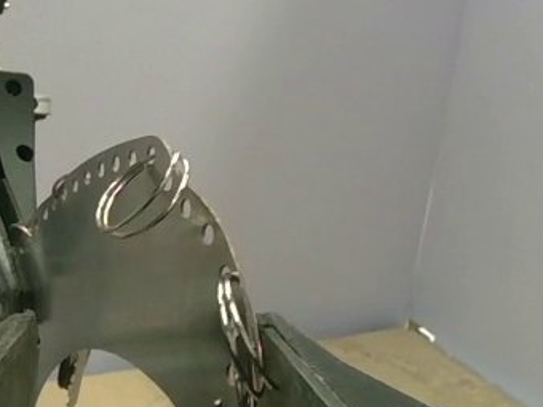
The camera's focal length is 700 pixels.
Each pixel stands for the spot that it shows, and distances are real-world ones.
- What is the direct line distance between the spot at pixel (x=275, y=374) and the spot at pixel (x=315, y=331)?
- 93.8 centimeters
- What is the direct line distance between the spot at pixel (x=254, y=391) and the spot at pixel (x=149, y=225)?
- 4.4 centimeters
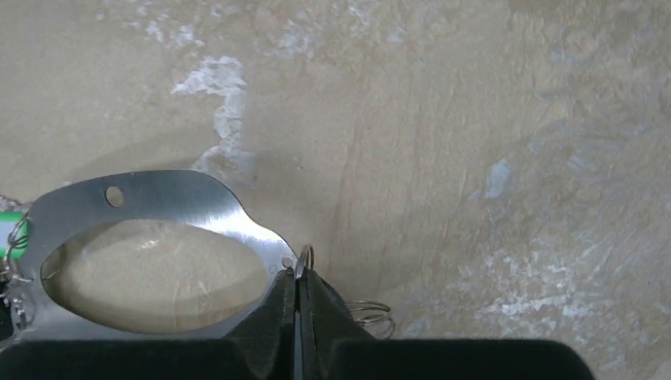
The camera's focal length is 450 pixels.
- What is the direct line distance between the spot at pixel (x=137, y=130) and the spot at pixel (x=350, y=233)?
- 10.6 centimeters
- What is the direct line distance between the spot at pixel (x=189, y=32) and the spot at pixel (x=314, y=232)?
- 10.2 centimeters
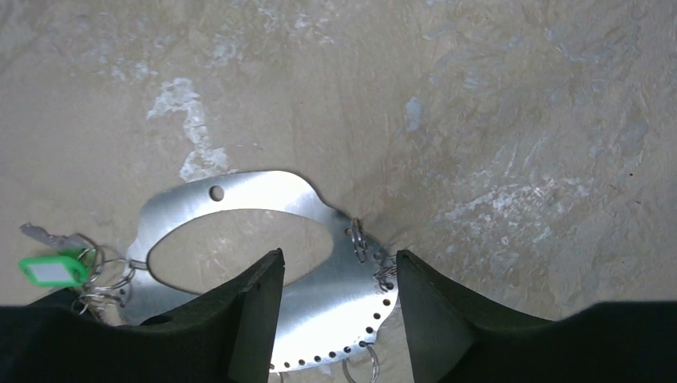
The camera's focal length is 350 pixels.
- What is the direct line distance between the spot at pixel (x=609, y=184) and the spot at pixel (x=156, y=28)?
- 23.5 centimeters
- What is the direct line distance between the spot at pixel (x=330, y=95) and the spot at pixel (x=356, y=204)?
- 5.6 centimeters
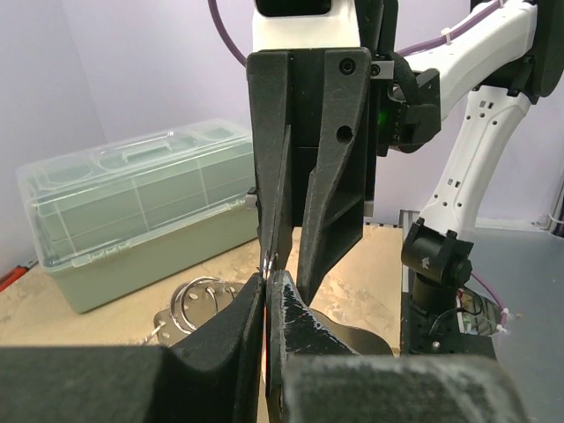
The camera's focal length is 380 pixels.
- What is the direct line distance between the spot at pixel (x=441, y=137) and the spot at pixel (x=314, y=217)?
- 65.8 centimeters
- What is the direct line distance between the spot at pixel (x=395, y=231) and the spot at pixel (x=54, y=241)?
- 61.4 centimeters
